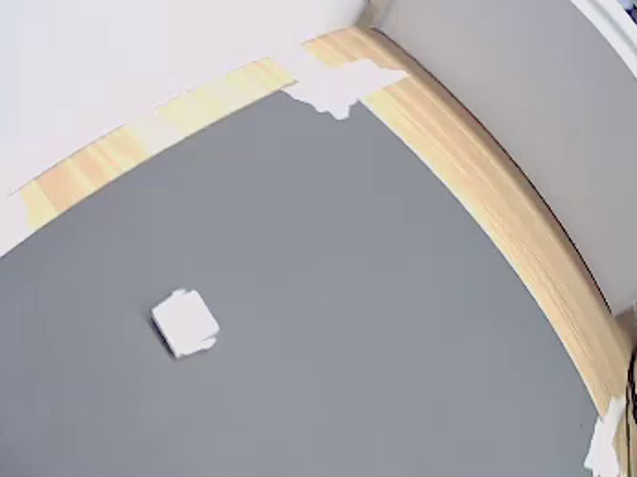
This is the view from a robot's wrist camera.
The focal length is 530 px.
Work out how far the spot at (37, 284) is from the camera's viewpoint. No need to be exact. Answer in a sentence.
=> The camera is separated from the spot at (37, 284) by 236 mm.
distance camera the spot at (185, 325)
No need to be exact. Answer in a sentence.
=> From the viewpoint of this photo, the spot at (185, 325) is 242 mm away.
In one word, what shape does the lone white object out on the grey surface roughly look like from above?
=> Square
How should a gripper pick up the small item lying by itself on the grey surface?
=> Close gently on two opposite sides of it and lift it straight up.
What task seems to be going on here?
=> The camera seems to be looking down at a small white object on a grey surface, perhaps to pick it up.
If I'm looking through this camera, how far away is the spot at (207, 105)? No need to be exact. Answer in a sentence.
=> In camera coordinates, the spot at (207, 105) has a depth of 323 mm.
